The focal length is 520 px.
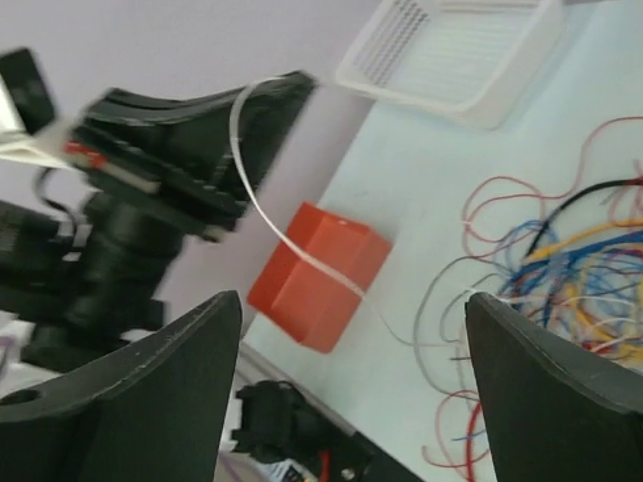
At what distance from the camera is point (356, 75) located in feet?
3.007

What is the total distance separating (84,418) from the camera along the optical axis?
0.225ft

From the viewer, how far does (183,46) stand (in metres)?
0.791

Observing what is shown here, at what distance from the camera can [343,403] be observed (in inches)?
27.85

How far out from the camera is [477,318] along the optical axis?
0.138m

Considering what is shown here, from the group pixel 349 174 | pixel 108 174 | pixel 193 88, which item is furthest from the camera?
pixel 349 174

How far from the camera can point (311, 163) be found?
979mm

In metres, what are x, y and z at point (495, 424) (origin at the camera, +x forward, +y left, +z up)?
(0.120, -0.042, -0.044)

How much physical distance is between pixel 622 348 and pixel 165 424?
523 mm

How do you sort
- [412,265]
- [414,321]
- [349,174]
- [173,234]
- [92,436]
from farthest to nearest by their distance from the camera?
[349,174], [412,265], [414,321], [173,234], [92,436]

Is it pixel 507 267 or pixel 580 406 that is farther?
pixel 507 267

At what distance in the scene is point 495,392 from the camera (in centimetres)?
11.9

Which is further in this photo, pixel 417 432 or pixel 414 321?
pixel 414 321

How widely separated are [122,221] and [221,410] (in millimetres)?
204

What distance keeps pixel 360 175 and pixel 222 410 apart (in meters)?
0.794

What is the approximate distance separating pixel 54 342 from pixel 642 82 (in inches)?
27.05

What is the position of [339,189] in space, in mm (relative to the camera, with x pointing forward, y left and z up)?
(926, -33, 92)

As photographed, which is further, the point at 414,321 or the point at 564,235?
the point at 414,321

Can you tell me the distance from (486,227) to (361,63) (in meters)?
0.412

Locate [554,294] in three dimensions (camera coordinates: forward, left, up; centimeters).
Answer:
(56.6, -26.5, -6.1)

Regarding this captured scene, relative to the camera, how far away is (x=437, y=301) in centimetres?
67.7

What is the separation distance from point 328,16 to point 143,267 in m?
0.744

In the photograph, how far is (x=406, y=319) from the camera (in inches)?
27.48
